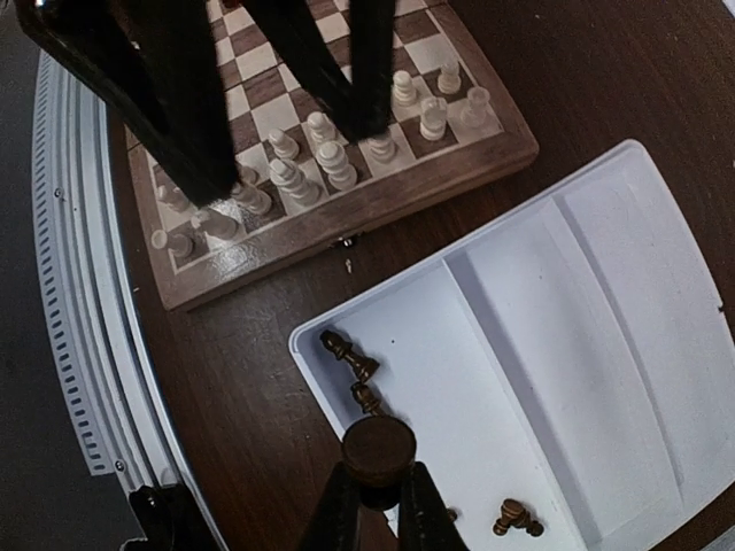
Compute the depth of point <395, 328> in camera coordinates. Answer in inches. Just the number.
10.0
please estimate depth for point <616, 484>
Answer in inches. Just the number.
8.8
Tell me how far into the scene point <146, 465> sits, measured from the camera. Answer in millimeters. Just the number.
271
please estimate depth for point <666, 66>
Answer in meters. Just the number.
0.253
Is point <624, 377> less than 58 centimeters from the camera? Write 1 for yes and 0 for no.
1
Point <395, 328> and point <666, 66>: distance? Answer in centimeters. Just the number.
34.3
